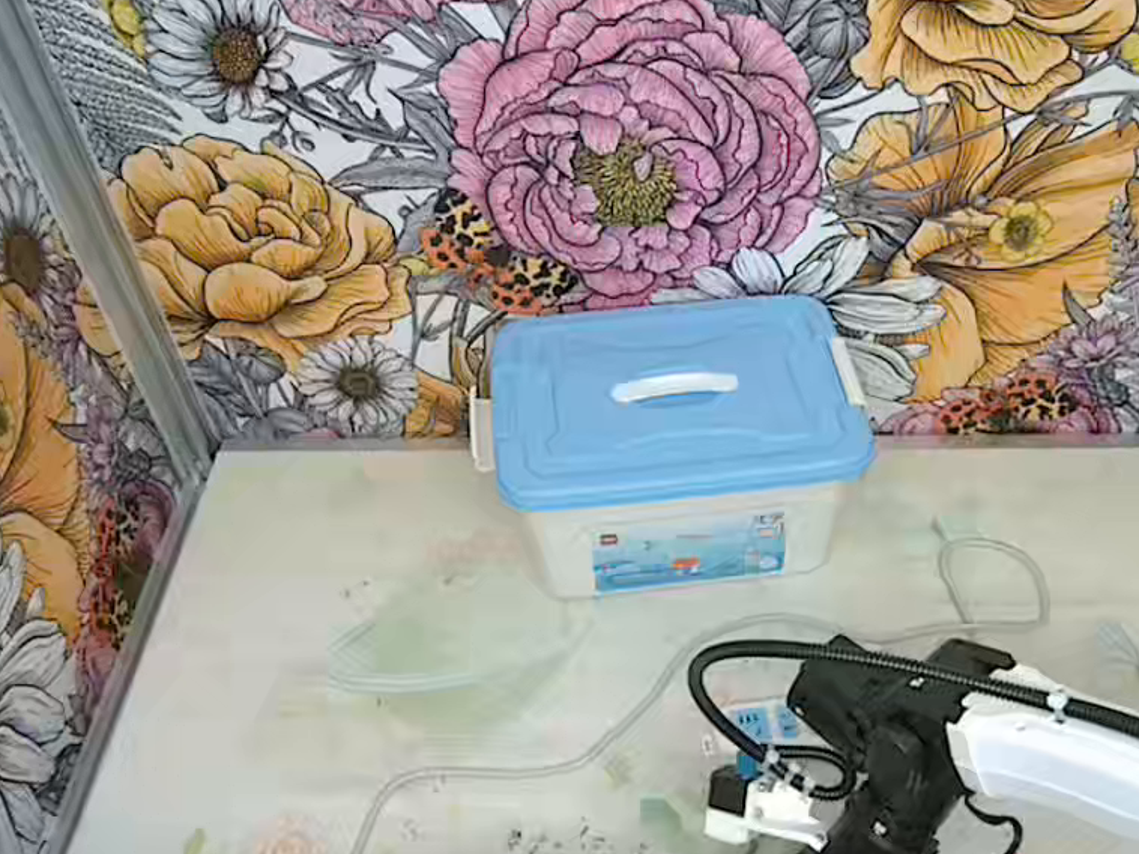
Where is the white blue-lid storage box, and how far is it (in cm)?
(643, 445), 99.9 cm
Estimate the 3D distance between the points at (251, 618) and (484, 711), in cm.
26.0
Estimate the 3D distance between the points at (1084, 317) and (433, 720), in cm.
75.5
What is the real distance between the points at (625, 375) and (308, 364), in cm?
38.7
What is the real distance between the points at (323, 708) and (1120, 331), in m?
0.87
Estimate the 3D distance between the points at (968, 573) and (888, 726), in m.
0.50
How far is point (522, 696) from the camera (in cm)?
103.7
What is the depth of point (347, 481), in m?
1.22
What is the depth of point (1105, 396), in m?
1.25
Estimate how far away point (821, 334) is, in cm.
108.7
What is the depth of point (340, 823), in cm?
95.8
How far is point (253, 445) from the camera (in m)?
1.27
